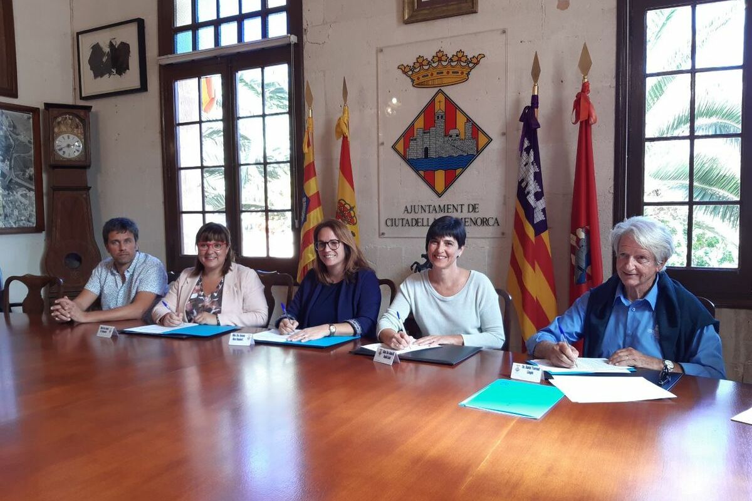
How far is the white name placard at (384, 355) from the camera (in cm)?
182.0
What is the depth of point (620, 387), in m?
1.48
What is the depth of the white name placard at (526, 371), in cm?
160.3
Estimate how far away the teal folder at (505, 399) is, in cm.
141.4
